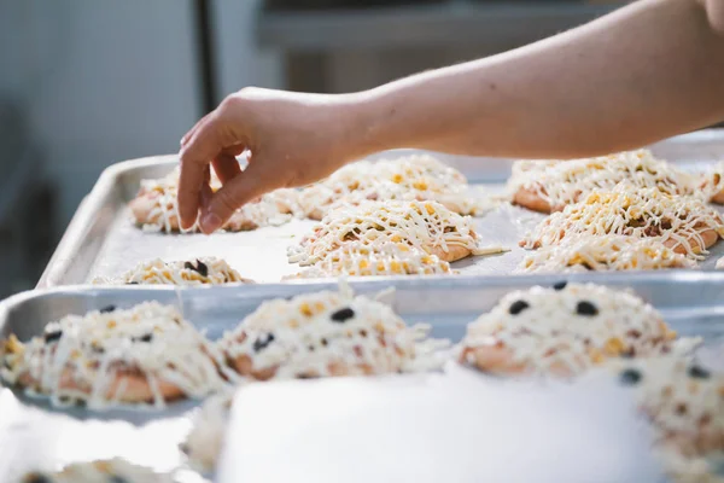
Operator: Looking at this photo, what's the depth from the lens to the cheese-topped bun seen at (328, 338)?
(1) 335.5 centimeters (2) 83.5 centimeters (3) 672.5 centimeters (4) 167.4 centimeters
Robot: (2)
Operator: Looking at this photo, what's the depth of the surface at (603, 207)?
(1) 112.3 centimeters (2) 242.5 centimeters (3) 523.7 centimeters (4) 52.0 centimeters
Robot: (1)
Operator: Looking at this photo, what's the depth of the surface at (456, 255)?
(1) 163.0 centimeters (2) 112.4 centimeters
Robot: (2)
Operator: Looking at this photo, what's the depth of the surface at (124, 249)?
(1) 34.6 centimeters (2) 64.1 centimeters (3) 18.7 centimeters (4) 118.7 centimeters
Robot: (4)
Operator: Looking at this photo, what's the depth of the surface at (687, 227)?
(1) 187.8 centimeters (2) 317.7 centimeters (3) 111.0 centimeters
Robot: (3)
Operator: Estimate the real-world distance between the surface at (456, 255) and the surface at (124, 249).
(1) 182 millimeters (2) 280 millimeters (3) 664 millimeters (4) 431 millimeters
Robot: (2)
